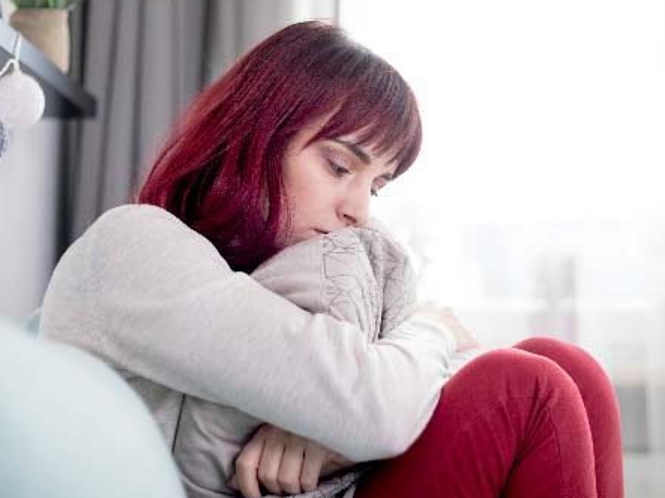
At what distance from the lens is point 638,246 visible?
234 cm

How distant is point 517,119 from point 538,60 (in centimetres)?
17

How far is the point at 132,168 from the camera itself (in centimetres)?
240

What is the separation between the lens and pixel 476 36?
244 centimetres

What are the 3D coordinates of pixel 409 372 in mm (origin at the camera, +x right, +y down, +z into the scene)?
(71, 115, 858)

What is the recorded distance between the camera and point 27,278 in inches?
83.7

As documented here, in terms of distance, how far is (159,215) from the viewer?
0.90 m

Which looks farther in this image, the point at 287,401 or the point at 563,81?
the point at 563,81

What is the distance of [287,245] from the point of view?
1.10 meters

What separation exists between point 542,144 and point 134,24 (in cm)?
110

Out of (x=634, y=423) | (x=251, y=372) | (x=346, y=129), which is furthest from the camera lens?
(x=634, y=423)

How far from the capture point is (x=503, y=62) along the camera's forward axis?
243cm

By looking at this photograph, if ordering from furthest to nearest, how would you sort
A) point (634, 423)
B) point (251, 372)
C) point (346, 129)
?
point (634, 423) > point (346, 129) > point (251, 372)

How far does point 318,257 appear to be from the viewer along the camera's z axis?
928 mm

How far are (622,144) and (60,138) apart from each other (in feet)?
4.76

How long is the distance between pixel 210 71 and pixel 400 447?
1788 millimetres

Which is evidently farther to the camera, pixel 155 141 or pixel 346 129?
pixel 155 141

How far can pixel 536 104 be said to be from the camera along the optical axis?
2.42 metres

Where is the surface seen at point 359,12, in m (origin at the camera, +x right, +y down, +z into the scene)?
(0.07, -0.62, 2.42)

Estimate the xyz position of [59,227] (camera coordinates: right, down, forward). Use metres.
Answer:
(-0.69, -0.06, 2.39)

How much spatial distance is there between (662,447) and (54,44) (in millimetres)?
1707

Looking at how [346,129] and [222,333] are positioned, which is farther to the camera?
[346,129]

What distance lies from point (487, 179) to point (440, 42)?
1.25 feet
